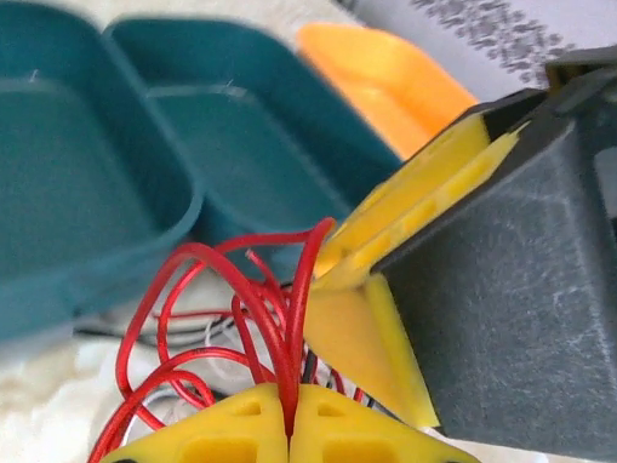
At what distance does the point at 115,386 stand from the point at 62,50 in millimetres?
255

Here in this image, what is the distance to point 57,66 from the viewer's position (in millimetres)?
353

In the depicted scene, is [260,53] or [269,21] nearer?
[260,53]

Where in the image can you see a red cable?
[269,306]

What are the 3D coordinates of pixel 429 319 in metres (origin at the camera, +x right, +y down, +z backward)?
(0.021, 0.015, -0.082)

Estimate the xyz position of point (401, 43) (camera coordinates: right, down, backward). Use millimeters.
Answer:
(102, -207, -529)

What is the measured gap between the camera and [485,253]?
0.08m

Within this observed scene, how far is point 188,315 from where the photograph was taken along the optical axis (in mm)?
278

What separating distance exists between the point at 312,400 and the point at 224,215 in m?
0.18

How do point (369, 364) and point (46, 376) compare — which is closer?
point (369, 364)

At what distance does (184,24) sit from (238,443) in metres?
0.39

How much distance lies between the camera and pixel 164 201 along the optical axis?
289 mm

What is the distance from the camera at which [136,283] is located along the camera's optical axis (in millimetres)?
241

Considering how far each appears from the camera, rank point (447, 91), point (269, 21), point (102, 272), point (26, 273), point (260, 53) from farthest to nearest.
point (269, 21) → point (447, 91) → point (260, 53) → point (26, 273) → point (102, 272)

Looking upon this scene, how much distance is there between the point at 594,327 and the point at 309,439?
4.7 centimetres

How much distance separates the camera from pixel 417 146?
0.51m

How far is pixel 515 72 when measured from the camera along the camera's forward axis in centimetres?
68.1

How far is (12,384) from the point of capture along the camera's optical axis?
0.22 m
